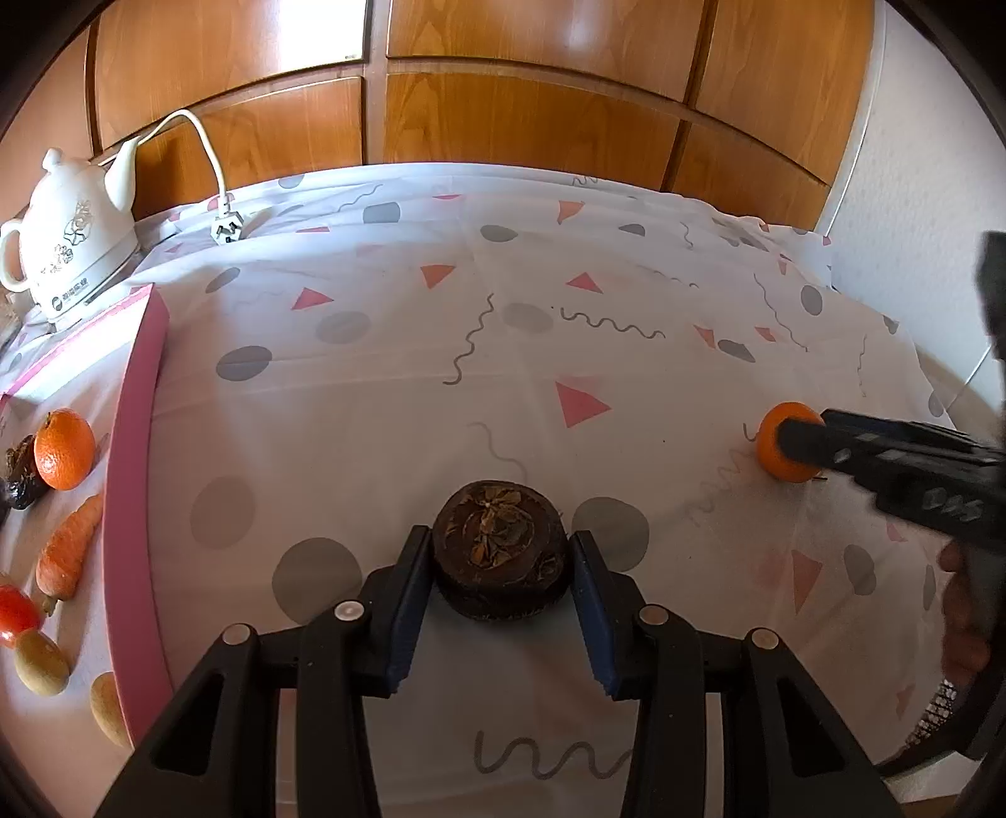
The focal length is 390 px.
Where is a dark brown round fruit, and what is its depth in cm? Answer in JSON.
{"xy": [496, 566], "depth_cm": 9.8}
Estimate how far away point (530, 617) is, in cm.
10.9
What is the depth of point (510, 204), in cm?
28.8
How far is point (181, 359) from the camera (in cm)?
16.1
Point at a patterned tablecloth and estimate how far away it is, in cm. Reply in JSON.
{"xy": [390, 403], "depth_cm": 15.9}
